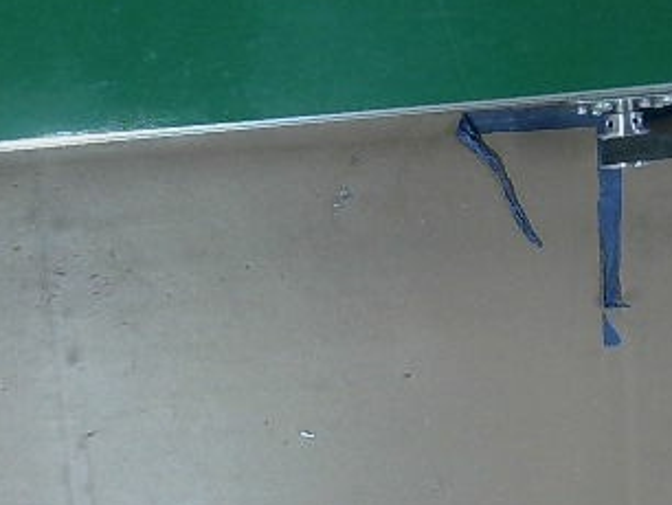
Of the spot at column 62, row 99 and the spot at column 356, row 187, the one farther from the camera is the spot at column 356, row 187.
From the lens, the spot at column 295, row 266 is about 460 mm away.
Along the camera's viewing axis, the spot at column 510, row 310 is 449 mm out.
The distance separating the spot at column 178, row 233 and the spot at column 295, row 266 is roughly 54 mm.
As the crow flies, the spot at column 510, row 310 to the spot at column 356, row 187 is 87 mm.
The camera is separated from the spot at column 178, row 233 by 466 mm.
